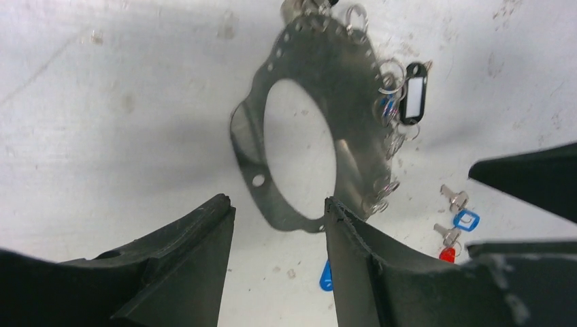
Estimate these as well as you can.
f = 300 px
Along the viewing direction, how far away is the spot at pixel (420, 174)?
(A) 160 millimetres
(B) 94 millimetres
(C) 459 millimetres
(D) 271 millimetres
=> (D)
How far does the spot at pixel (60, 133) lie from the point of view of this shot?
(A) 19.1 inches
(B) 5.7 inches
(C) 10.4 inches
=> (B)
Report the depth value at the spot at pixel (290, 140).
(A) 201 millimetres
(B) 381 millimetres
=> (A)
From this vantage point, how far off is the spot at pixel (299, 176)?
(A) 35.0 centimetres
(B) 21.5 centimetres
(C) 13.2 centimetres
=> (B)
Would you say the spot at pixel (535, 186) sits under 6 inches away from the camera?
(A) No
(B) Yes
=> (A)
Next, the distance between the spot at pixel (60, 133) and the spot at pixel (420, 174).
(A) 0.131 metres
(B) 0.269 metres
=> (B)
